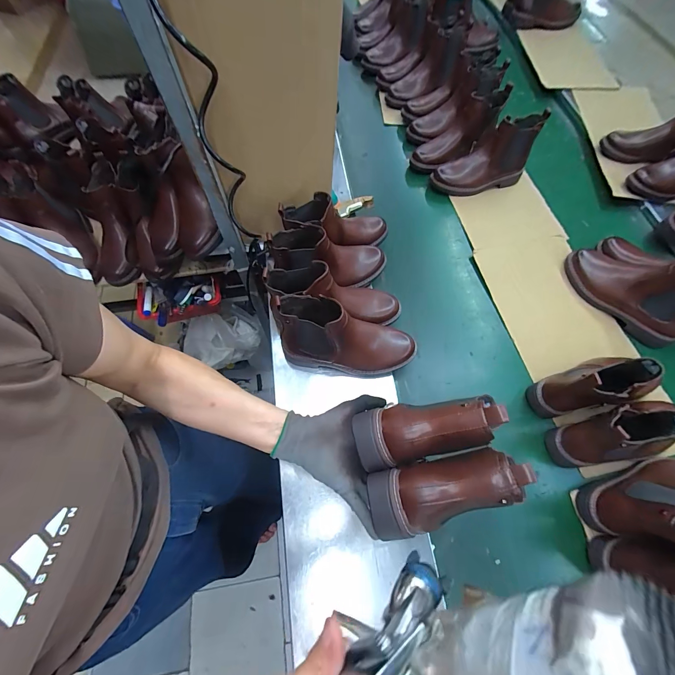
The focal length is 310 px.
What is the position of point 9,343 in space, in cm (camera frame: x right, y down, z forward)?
(-19.0, 0.4, 18.2)

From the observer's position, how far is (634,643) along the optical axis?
0.371 ft

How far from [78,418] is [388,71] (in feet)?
4.54

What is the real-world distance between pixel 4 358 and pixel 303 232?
0.48m

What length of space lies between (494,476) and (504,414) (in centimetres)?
6.2

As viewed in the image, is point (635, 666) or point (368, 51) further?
point (368, 51)

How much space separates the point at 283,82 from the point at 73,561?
2.076 ft

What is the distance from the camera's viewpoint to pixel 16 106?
0.93 metres

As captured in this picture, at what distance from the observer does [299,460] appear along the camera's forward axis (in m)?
0.37

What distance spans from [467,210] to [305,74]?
54.5 centimetres

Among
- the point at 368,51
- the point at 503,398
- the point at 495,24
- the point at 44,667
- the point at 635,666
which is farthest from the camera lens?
the point at 495,24

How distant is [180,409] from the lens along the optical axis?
0.37m

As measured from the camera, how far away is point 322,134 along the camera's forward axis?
2.049ft

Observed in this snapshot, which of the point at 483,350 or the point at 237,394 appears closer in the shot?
the point at 237,394

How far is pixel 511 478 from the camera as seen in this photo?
0.30 metres

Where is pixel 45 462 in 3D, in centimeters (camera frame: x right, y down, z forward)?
(-18.4, 7.8, 19.7)

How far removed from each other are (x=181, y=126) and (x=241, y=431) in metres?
0.44

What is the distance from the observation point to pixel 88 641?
316mm

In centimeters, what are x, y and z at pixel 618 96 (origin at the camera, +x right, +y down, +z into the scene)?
(95.7, -82.2, 106.9)

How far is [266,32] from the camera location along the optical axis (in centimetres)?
39.6

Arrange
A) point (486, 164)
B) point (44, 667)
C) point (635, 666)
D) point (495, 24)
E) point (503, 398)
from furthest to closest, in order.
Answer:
point (495, 24) > point (486, 164) > point (503, 398) > point (44, 667) > point (635, 666)

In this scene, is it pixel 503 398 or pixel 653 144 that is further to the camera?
pixel 653 144

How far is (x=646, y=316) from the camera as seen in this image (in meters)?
0.66
